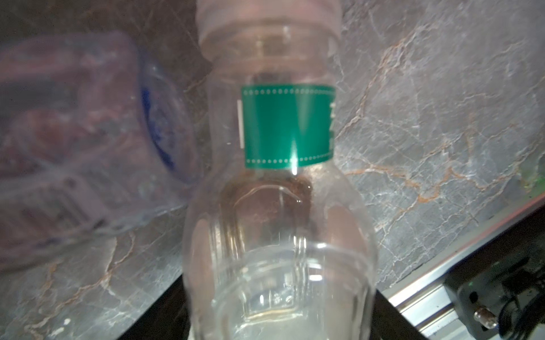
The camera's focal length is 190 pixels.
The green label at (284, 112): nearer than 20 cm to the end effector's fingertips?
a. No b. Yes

b.

